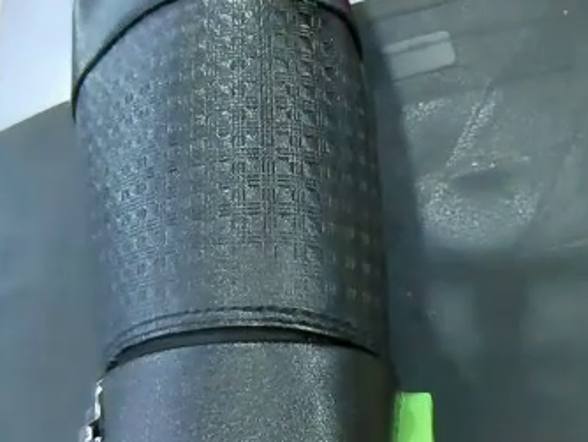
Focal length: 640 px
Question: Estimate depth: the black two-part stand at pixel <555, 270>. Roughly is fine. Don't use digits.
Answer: twenty-two centimetres

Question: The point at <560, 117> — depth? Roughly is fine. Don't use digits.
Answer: twenty-two centimetres

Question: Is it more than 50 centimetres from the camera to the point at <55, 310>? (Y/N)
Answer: N

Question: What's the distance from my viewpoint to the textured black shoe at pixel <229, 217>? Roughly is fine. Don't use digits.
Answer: twelve centimetres

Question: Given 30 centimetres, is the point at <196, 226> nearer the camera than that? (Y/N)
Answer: Y

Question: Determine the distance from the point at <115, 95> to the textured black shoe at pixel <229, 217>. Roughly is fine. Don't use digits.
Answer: four centimetres

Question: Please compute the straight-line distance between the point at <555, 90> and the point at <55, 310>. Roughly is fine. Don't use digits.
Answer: twenty-three centimetres

